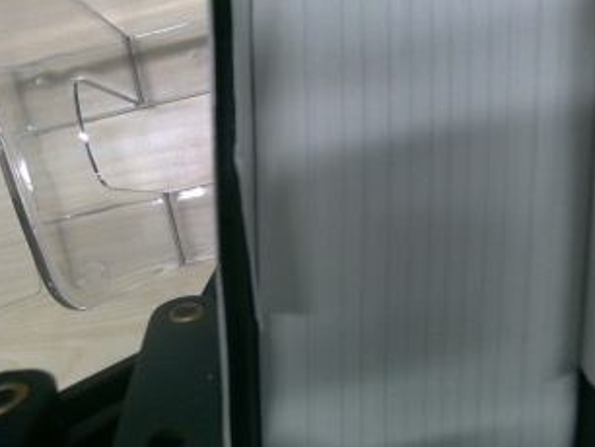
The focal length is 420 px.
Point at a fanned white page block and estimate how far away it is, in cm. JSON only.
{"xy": [419, 84], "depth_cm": 5.5}
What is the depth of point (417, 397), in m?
0.06
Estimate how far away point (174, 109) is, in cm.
25.6
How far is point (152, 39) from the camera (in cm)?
25.3
